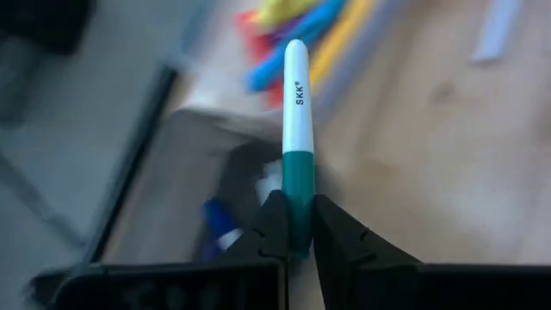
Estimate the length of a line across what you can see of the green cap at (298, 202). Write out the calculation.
True size ≈ 3.7 cm
Edge pixels: (298, 151), (298, 257)
Size in the image = 257 - 151 = 106 px
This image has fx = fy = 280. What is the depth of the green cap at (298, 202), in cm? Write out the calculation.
Distance from the camera = focal length * true size / size in the image = 280 * 3.7 / 106 = 9.8 cm
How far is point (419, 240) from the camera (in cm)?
20.1
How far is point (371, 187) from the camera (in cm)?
22.2
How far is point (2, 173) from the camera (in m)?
1.916
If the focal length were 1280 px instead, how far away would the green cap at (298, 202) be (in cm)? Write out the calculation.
Distance from the camera = focal length * true size / size in the image = 1280 * 3.7 / 106 = 44.7 cm
